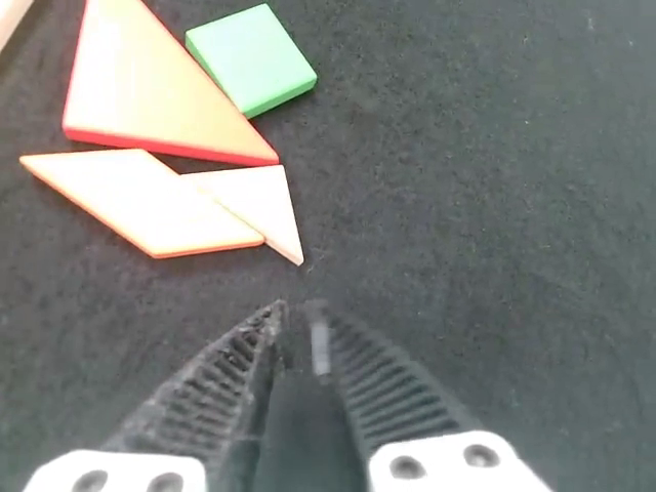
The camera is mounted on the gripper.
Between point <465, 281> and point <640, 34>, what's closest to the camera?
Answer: Measured from the camera, the closer of point <465, 281> and point <640, 34> is point <465, 281>.
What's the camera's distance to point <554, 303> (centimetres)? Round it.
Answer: In this image, the depth of point <554, 303> is roughly 18 centimetres.
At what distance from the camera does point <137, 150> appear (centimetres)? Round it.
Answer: The camera is separated from point <137, 150> by 14 centimetres.
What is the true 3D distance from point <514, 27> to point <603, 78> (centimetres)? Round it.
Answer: Going straight from point <514, 27> to point <603, 78> covers 5 centimetres.
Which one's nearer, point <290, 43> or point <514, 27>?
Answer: Between point <290, 43> and point <514, 27>, the one that comes first in depth is point <290, 43>.
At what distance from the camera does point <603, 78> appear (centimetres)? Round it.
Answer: The distance between the lens and point <603, 78> is 22 centimetres.
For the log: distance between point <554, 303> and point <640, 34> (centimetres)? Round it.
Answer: Point <554, 303> and point <640, 34> are 16 centimetres apart.
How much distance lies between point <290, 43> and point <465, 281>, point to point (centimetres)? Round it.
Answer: The segment joining point <290, 43> and point <465, 281> has a length of 11 centimetres.
